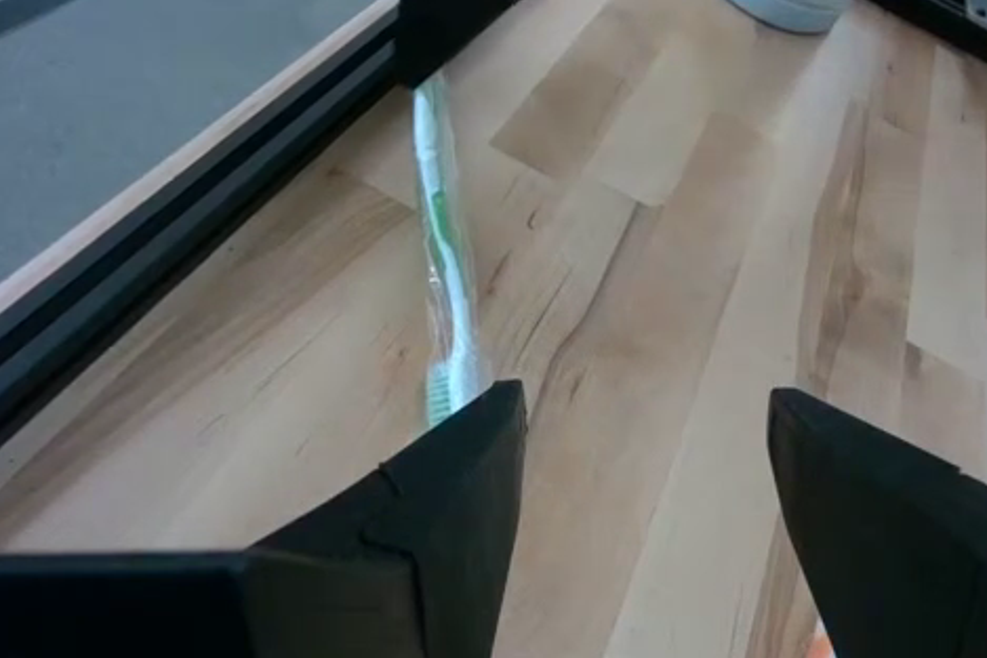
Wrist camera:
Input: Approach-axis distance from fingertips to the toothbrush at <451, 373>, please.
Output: 11.5 cm.
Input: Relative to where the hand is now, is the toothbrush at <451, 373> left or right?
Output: Left.
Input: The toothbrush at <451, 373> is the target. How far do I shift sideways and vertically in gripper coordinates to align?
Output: Left: 5.7 cm and down: 5.0 cm.
